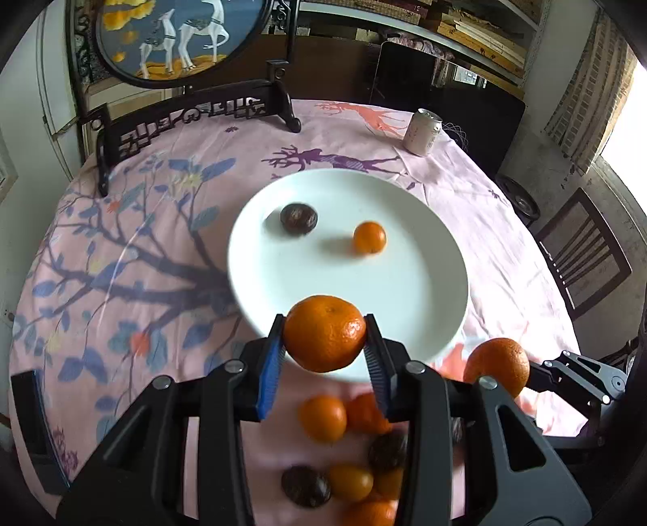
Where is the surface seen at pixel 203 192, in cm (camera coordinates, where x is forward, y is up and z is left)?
(29.7, 8.5, 16.1)

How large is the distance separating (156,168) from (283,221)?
0.26 metres

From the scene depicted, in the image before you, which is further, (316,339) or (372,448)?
(372,448)

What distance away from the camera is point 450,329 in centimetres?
20.9

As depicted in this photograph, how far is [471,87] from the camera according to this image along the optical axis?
1.60 m

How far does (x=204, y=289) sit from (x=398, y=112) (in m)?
0.67

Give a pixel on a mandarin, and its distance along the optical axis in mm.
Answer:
[324, 334], 97 mm

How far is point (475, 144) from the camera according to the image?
3.667 feet

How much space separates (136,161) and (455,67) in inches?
112.81

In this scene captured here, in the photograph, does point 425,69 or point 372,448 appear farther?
point 425,69

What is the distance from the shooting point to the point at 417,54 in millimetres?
1736

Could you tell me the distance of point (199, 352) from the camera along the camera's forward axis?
188 mm

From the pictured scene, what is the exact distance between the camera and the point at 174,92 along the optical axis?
0.77 meters

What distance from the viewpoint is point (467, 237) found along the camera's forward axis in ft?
1.07

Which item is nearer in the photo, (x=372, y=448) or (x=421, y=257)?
(x=372, y=448)

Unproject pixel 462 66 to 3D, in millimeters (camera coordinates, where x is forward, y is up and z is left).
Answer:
(859, 1000, -730)

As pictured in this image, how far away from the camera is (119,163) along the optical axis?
0.32 m
